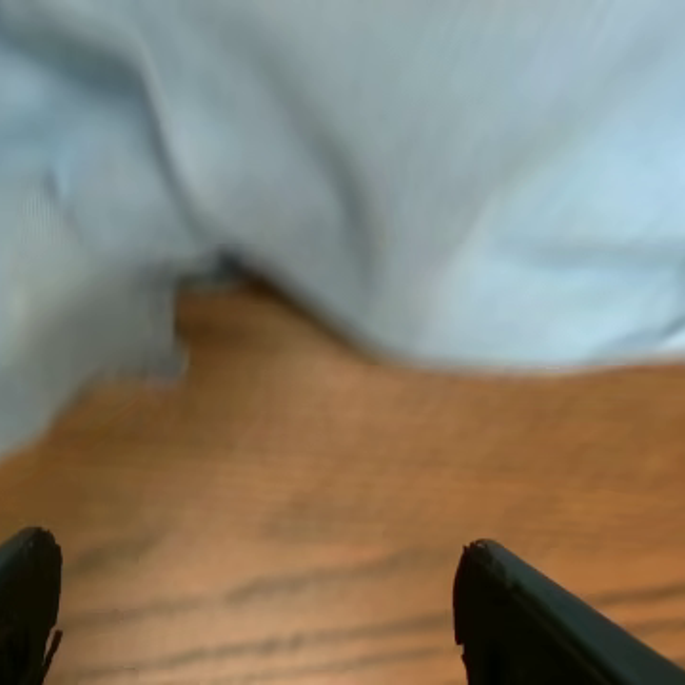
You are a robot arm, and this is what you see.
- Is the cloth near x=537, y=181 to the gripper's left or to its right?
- Right.
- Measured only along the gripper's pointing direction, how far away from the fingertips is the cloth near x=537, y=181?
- 7 cm.
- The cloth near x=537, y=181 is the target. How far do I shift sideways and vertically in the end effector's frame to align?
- Right: 6 cm, up: 4 cm.
